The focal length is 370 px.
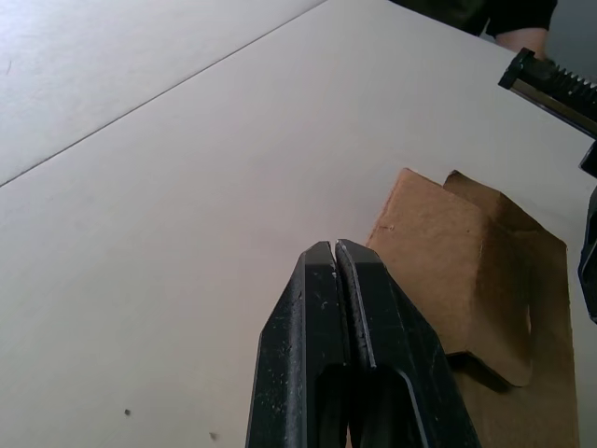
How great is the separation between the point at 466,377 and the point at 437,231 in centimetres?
4.6

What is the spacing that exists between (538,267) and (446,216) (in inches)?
1.48

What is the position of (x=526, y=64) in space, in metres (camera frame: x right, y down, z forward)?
(0.086, -0.059, 0.139)

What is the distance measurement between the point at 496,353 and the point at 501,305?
0.65 inches

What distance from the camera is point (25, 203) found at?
0.576 feet

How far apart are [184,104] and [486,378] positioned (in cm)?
23.4

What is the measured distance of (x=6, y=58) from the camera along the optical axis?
0.787ft

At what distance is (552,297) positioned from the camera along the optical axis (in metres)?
0.119

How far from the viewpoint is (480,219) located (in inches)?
4.96

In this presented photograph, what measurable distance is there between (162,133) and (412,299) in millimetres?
187

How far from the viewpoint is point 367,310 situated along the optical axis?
0.212ft

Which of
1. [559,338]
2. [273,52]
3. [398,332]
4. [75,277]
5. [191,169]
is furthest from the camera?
[273,52]

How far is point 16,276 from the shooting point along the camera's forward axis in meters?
0.150

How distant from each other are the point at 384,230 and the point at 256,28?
0.299m

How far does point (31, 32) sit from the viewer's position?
0.265 meters

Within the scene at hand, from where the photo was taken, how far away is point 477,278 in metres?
0.108

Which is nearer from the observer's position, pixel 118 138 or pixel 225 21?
pixel 118 138

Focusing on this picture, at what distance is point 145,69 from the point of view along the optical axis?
26.4cm

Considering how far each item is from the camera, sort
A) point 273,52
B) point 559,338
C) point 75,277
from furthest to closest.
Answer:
point 273,52 → point 75,277 → point 559,338

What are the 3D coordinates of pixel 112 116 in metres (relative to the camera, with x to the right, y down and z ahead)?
(-0.117, -0.065, 0.226)

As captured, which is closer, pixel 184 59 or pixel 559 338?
pixel 559 338

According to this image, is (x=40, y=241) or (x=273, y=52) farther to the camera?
(x=273, y=52)

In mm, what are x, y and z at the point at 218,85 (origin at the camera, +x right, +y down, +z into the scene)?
(-61, -100, 272)
